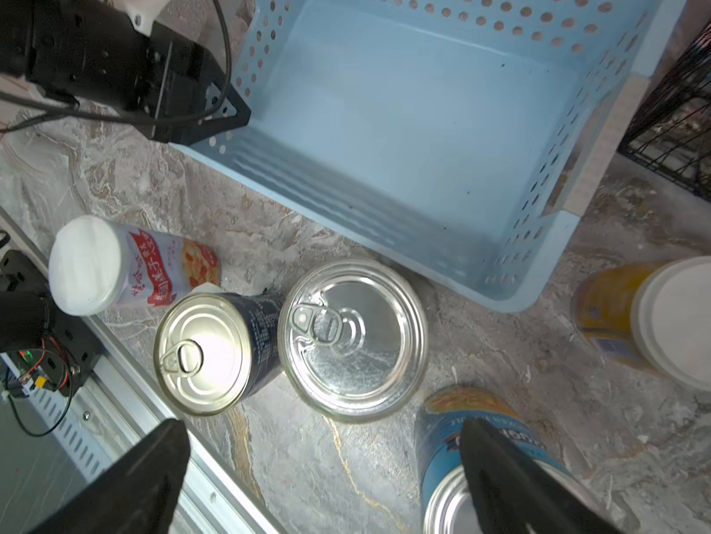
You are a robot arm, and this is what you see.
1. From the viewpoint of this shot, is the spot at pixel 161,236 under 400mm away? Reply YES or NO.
YES
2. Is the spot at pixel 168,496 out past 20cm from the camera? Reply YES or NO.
NO
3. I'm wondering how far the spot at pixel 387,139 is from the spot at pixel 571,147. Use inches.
5.6in
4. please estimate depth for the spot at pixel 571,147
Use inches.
8.4in
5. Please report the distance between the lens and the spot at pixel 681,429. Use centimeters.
23.5cm
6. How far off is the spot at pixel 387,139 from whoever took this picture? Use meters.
0.287m
